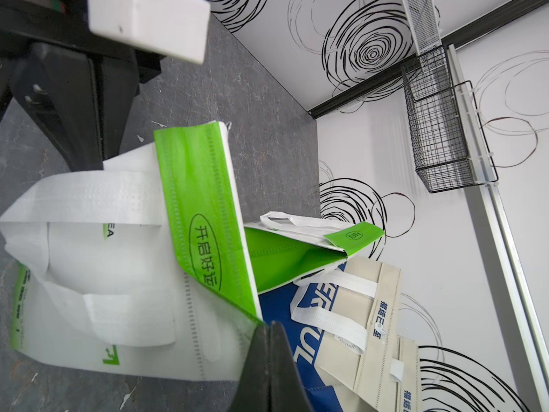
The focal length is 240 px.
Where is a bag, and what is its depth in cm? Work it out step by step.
Pixel: (108, 241)
Endpoints: (113, 158), (142, 375)
Span in pixels = √((142 - 113)² + (375 - 158)²) = 219 px
True span ≈ 12.1 cm
Depth = focal length × true span / span in pixels = 240 × 12.1 / 219 = 13.3 cm
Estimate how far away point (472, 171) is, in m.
0.539
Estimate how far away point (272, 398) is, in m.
0.061
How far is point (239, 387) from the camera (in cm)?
6.4
